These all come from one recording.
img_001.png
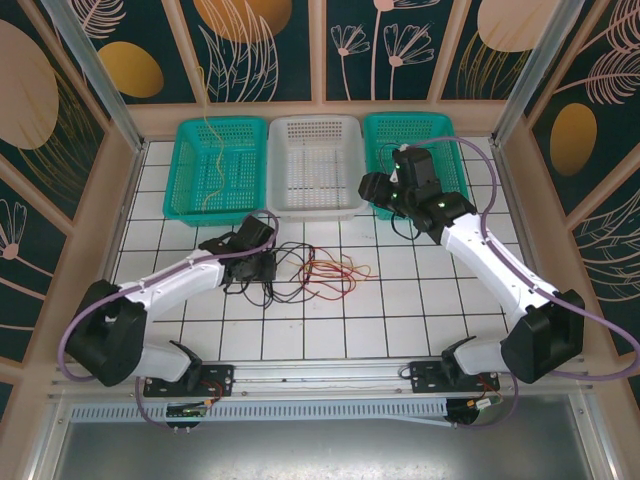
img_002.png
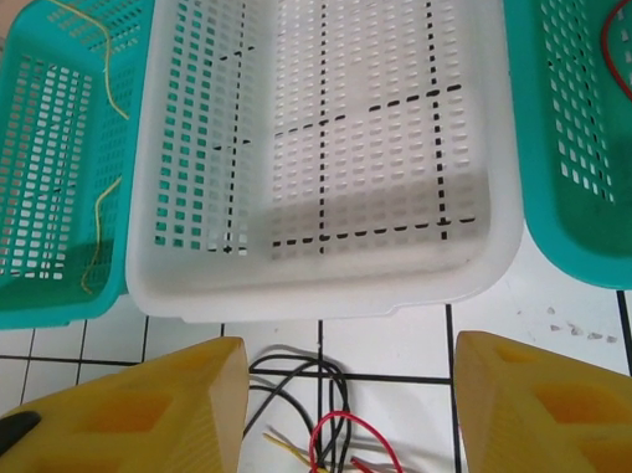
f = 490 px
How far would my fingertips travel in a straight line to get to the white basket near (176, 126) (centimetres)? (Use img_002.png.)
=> 32.3 centimeters.
